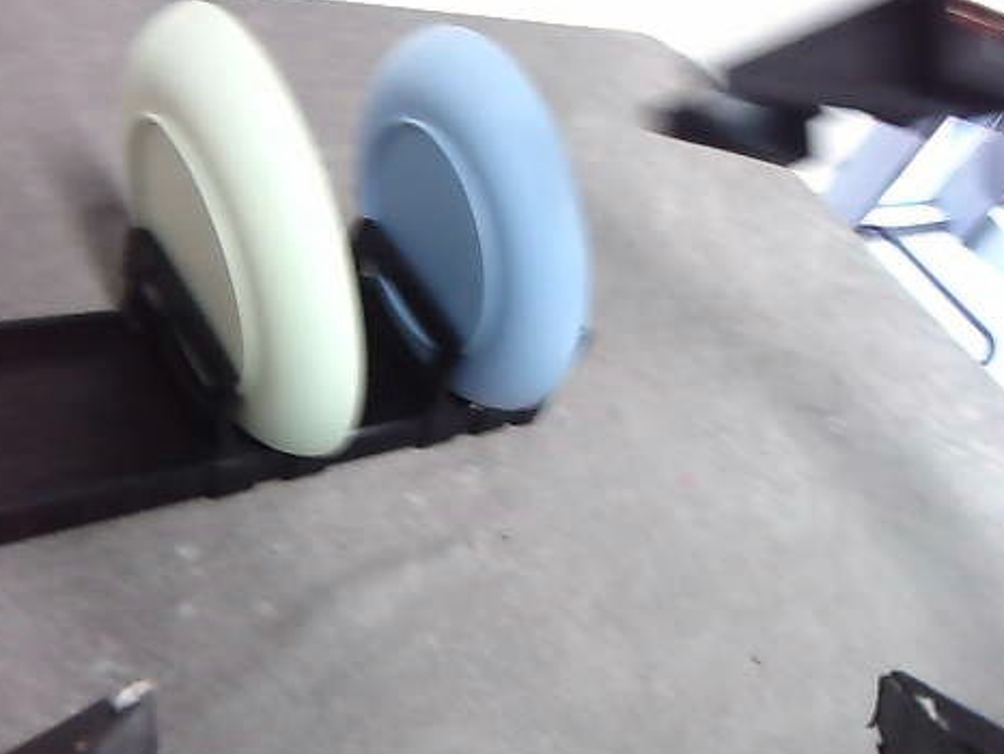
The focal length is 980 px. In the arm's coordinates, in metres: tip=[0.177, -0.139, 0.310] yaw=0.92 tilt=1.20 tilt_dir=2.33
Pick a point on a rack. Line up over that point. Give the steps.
Rack: at (95, 416)
Where the gripper would land: below the image
Gap right in the image ≈ -0.115 m
Gap up in the image ≈ 0.300 m
Image right, in the arm's axes = (cos(yaw), sin(yaw)) = (cos(0.92), sin(0.92)) = (0.606, 0.796)
Image up, in the arm's axes = (-sin(yaw), cos(yaw)) = (-0.796, 0.606)
Move = gap right * image right + gap up * image up = -0.115 * (0.606, 0.796) + 0.300 * (-0.796, 0.606) = (-0.308, 0.090) m
Target = tip + move = (0.177, -0.139) + (-0.308, 0.090) = (-0.131, -0.049) m
Length of the move = sqrt((-0.308)^2 + 0.090^2) = 0.321 m
Lined up already (within 0.02 m)? 0.321 >= 0.02, so no
